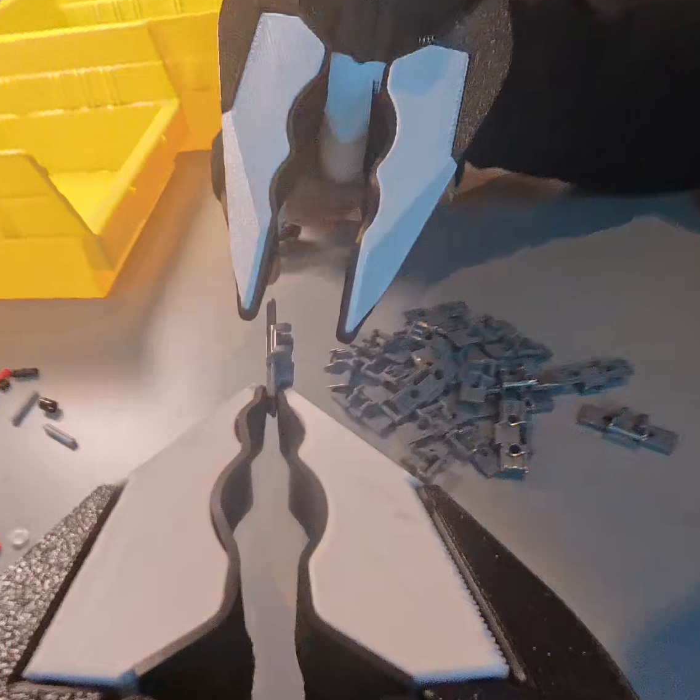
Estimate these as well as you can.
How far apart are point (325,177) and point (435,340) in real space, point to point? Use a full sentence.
The vector from point (325,177) to point (435,340) has a length of 10.2 cm.
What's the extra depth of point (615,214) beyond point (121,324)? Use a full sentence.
How much farther point (615,214) is than point (121,324) from the camera: 6.2 cm.
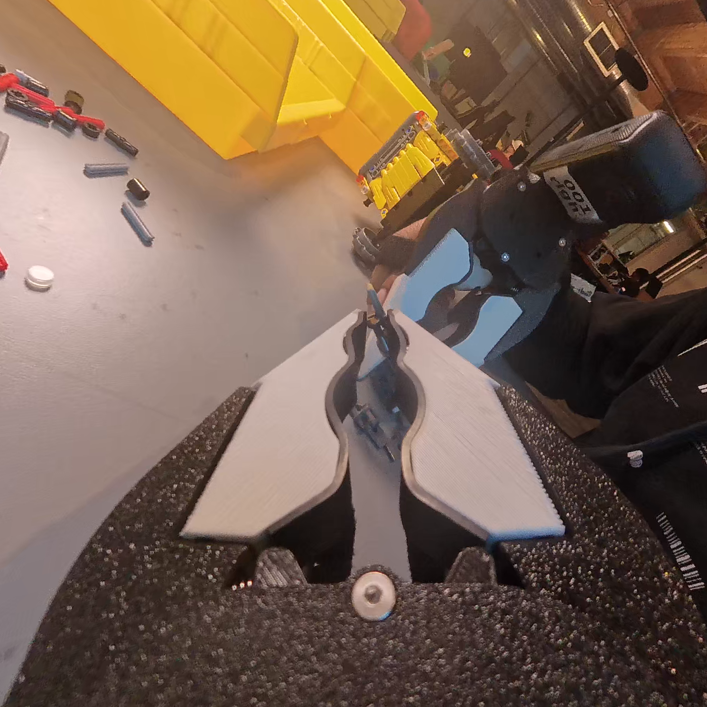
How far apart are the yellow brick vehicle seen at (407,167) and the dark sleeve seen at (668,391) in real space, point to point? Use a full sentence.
The vector from the yellow brick vehicle seen at (407,167) to the dark sleeve seen at (668,391) has a length of 29.9 cm.
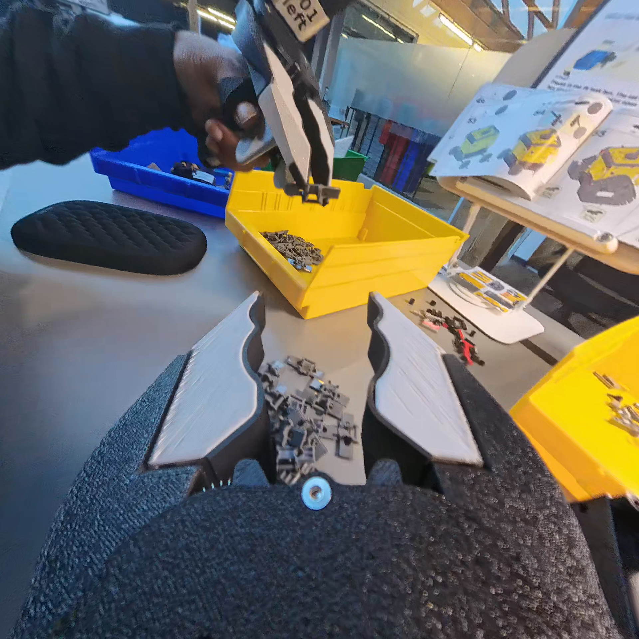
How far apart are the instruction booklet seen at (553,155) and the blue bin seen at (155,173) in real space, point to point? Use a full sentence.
The vector from the instruction booklet seen at (553,155) to the blue bin seen at (155,173) has a length of 54.3 cm.
